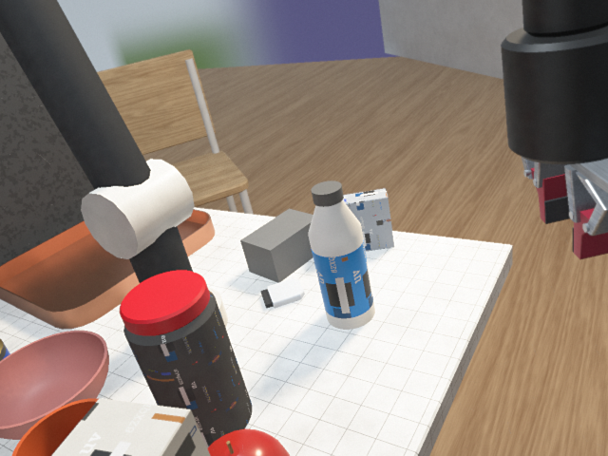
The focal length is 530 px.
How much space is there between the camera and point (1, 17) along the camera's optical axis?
1.487 ft

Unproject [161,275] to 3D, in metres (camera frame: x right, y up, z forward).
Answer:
(-0.117, -0.039, 0.442)

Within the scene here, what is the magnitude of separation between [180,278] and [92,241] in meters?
0.504

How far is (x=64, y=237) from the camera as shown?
2.853 feet

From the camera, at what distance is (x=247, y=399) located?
469 mm

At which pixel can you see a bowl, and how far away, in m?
(38, 382), 0.569 m

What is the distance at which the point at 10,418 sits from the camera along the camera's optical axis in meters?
0.531

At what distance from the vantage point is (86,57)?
489 millimetres

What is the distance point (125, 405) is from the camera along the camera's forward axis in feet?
0.976

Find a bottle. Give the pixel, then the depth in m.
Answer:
[340,258], 0.515 m

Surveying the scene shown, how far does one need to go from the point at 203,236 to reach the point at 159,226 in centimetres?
27.0

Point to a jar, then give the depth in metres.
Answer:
[186,351], 0.402 metres

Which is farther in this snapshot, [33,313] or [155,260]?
[33,313]

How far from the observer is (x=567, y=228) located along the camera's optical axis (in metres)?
1.962

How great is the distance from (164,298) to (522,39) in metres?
0.301

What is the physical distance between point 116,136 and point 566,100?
1.277 feet

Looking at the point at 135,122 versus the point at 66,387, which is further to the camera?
the point at 135,122

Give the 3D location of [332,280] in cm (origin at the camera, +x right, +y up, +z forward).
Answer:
(2.8, -5.3, 53.0)

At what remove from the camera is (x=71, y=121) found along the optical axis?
0.480 meters
